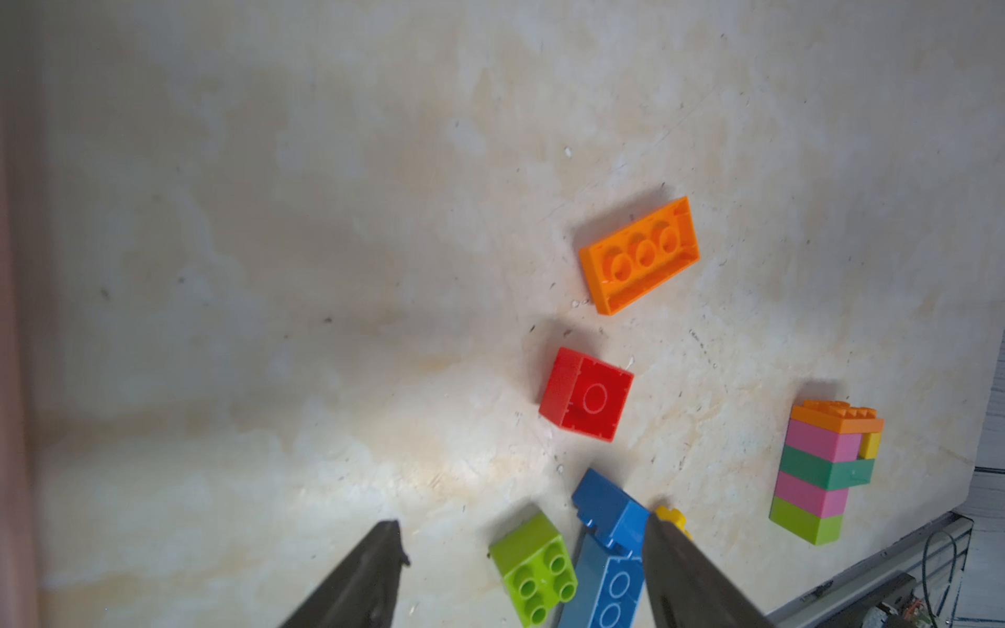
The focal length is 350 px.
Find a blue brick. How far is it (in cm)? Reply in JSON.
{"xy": [612, 513], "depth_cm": 16.2}
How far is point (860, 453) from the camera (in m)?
0.256
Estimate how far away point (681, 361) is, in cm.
20.4
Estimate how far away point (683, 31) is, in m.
0.174
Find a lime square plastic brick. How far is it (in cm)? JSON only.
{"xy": [528, 554], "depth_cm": 15.5}
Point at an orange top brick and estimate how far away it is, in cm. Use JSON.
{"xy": [644, 254], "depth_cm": 17.2}
